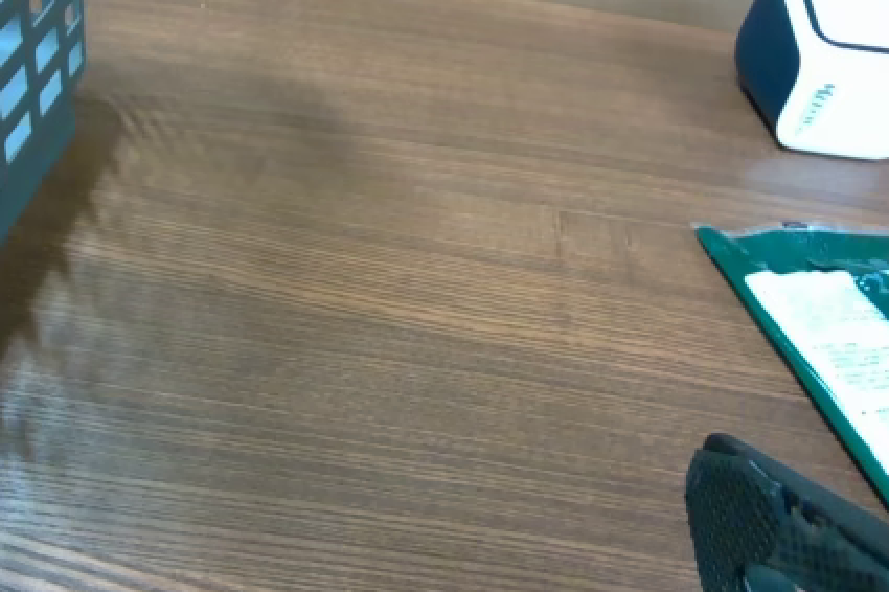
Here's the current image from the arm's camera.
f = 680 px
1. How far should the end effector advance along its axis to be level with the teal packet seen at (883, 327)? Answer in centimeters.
Close to 19.6 cm.
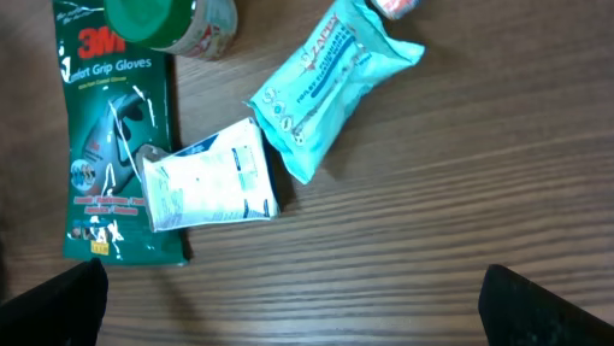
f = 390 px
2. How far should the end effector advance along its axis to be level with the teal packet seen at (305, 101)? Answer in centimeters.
Close to 18.8 cm.
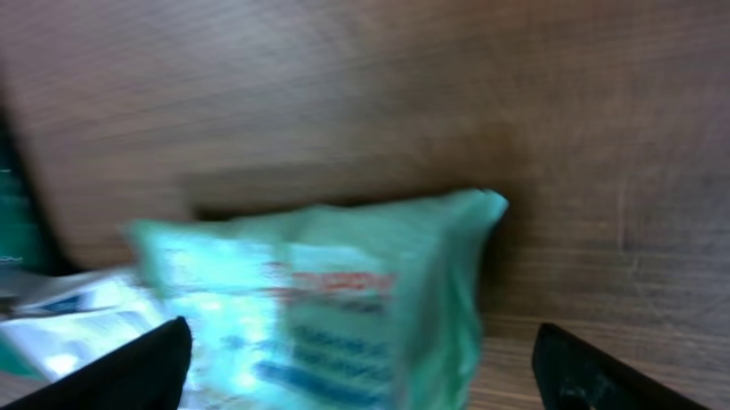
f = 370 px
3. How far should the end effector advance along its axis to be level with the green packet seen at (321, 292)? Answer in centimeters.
Close to 1.2 cm.
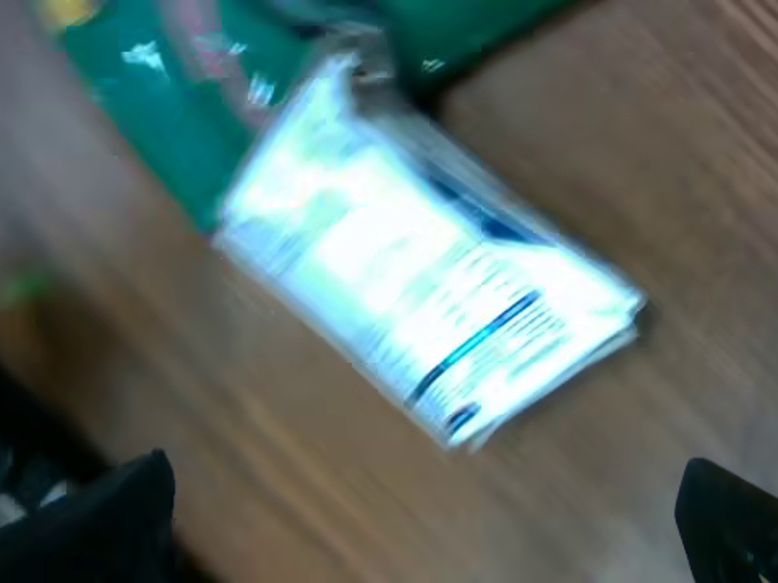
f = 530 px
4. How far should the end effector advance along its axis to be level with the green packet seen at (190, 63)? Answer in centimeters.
Close to 11.2 cm.
